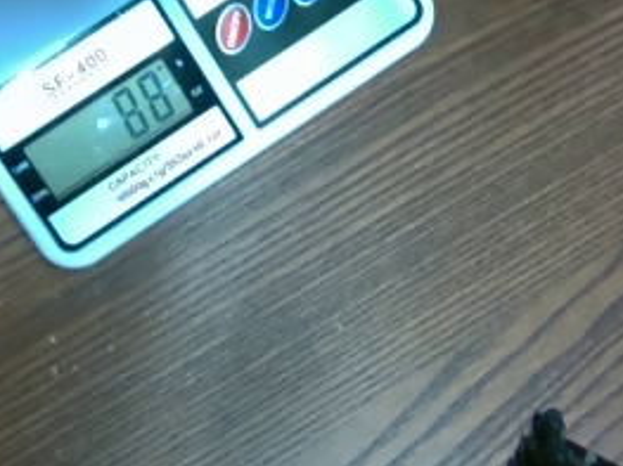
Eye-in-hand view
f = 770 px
The actual distance between the scale at [304, 17] and the surface at [249, 448] is close to 5.8 inches.
Measured point to point, the surface at [304, 62] and the surface at [152, 296] are 3.7 inches apart.
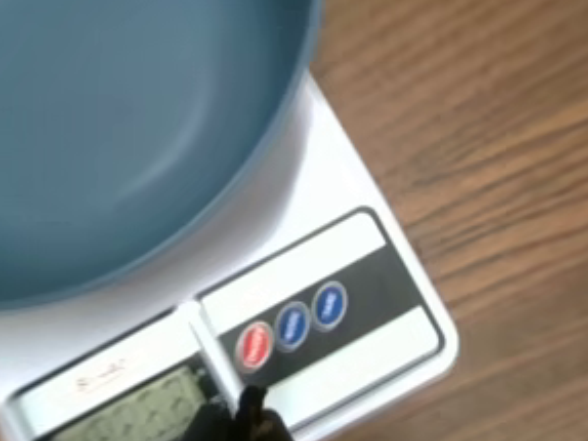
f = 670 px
The actual distance between the surface at [158, 413] and the white scale at [378, 294] is close to 3.3 inches.
Measured point to point, the surface at [298, 199] and the surface at [193, 13] are 2.9 inches apart.
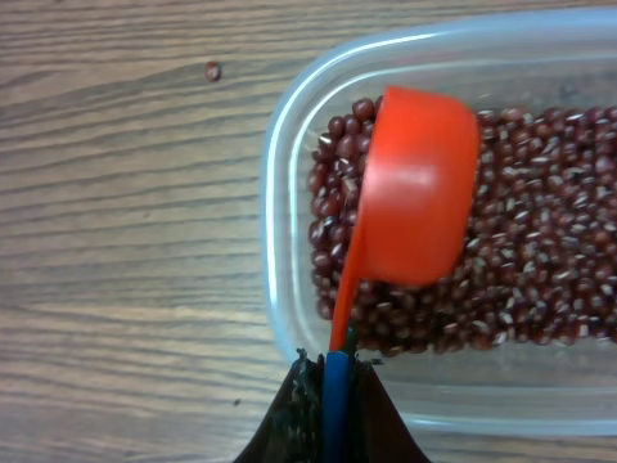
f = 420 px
The actual distance between the surface at [262, 383] and the surface at [205, 45] is close to 6.6 inches.
Measured point to point, the red scoop at [413, 193] and the surface at [9, 100] are 8.7 inches apart.
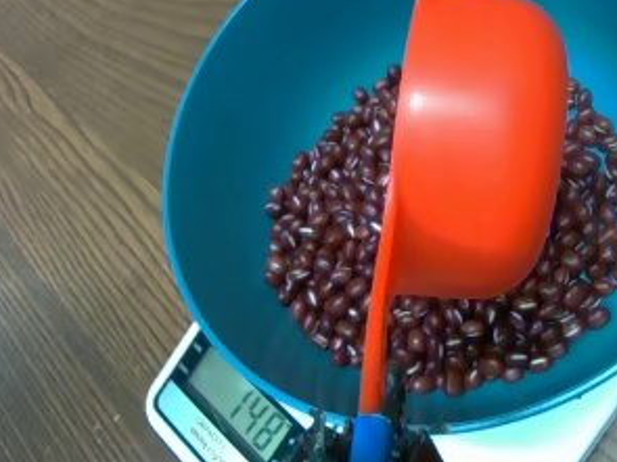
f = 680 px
The actual distance between the red scoop at [480, 136] and the bowl at [247, 116] is close to 5.2 inches.
Measured point to point, the surface at [32, 118] and the surface at [446, 49] are 14.0 inches apart.
